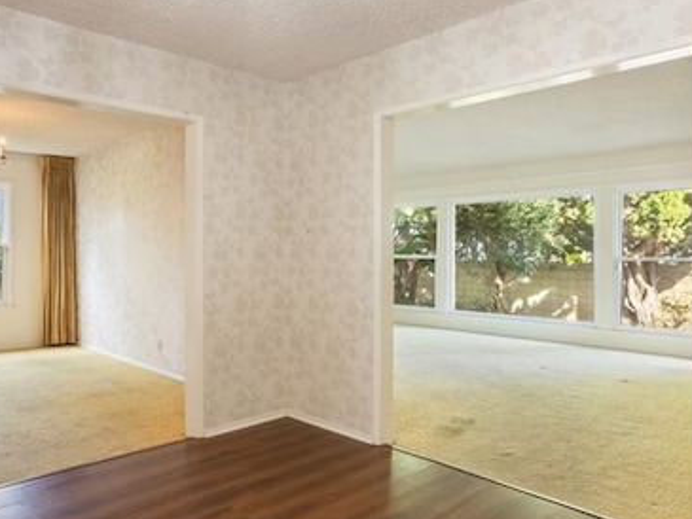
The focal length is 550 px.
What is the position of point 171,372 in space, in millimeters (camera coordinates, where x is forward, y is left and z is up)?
(5153, 1699, -1086)

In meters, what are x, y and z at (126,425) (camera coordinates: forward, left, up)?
(3.67, 1.53, -1.15)

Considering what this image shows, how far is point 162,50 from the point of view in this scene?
3.25 m

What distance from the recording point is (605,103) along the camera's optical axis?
506 cm

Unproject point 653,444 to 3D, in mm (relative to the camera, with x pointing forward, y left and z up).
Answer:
(3787, -1857, -1137)

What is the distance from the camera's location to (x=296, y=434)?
367 centimetres

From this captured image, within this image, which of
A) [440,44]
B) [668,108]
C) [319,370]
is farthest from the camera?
[668,108]

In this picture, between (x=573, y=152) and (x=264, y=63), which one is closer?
(x=264, y=63)

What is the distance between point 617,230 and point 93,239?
258 inches

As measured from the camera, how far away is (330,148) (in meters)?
3.76

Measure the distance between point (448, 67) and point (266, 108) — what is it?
1.35 metres

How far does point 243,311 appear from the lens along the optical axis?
378cm

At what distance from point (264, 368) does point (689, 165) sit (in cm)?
551

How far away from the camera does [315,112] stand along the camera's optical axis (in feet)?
12.6

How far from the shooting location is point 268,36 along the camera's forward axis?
3.10 m

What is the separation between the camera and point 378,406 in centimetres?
354

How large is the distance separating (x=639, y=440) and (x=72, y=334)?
604 cm

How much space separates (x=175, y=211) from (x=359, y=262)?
2380 millimetres

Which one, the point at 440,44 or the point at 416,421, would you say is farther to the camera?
the point at 416,421

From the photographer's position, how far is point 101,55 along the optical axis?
2.97 m

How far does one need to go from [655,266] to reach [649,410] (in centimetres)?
326

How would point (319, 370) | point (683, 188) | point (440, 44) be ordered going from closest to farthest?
point (440, 44), point (319, 370), point (683, 188)

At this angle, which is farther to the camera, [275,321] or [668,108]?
[668,108]
